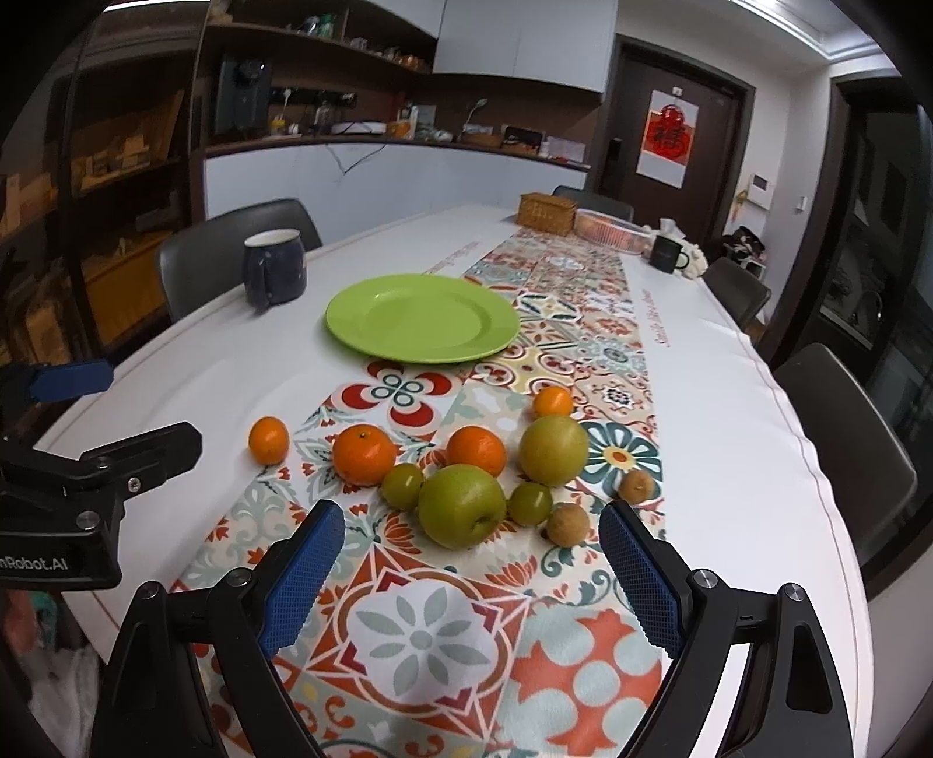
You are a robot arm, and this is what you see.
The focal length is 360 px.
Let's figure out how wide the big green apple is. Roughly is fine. around 0.05 m
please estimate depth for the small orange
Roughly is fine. around 0.22 m
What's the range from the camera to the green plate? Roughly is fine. around 0.41 m
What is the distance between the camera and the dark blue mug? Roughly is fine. around 0.38 m
